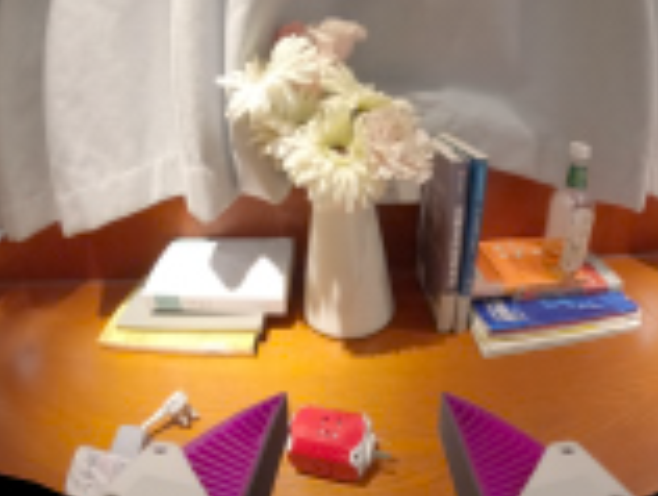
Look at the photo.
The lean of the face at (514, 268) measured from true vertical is 89°.
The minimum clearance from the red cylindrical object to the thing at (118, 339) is 16 cm.
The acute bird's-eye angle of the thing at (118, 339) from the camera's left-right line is 3°.
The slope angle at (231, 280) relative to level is 9°.
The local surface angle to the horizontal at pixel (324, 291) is 76°.
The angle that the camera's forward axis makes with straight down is 63°.
